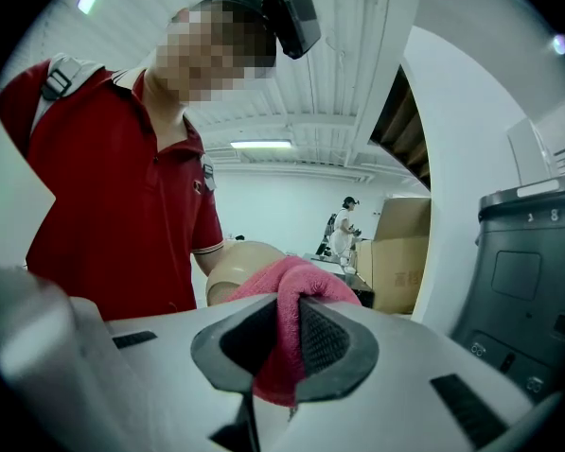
distance camera pixel (274, 135)
Options: 4.06 m | 2.59 m
2.59 m
What is the range offset of pixel (219, 145) behind pixel (233, 307)?
Options: 4.80 m | 3.11 m | 7.43 m | 2.01 m
3.11 m
distance from pixel (275, 117) to pixel (215, 246)?
Options: 6.52 m | 10.42 m | 4.08 m | 2.56 m
2.56 m
Checking: how far is pixel (274, 135) from pixel (307, 141)?
Options: 0.67 m | 1.46 m
0.67 m
What depth does the camera see pixel (275, 117) at?
Options: 0.97 m | 2.07 m
2.07 m
